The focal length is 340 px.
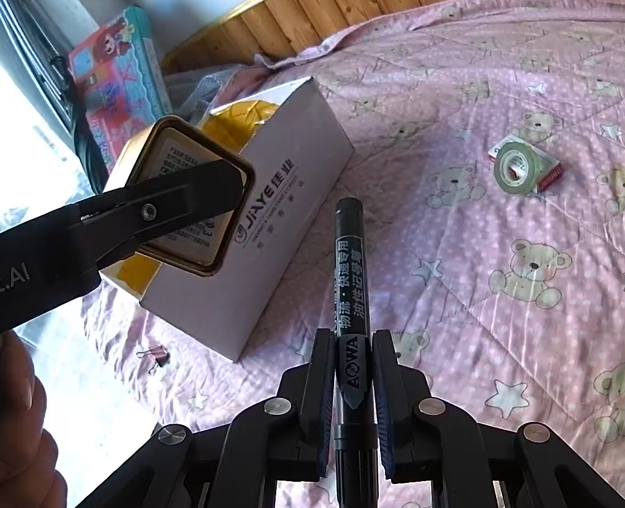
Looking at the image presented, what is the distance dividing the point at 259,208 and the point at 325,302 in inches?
4.44

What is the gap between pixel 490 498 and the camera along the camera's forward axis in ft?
0.146

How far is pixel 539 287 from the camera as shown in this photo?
0.712ft

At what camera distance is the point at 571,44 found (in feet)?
1.147

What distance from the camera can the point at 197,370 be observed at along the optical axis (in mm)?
352

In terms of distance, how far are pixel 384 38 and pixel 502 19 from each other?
0.858ft

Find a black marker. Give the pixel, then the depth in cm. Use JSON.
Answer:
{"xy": [352, 327], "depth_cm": 11.9}

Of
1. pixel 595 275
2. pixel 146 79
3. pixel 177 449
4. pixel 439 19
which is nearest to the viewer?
pixel 177 449

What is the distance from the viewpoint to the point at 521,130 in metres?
0.312

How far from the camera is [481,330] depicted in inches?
8.91

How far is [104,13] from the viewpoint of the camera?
2.477 ft

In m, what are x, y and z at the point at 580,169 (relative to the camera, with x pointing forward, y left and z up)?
(0.247, -0.252, 0.081)

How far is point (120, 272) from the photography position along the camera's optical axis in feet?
1.420

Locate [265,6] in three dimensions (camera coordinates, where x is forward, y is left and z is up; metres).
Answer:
(0.707, 0.137, 0.627)

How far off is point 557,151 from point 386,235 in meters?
0.203

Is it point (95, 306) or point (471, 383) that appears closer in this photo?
point (471, 383)

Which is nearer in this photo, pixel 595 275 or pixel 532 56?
pixel 595 275

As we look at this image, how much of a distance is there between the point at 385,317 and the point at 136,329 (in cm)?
38.4
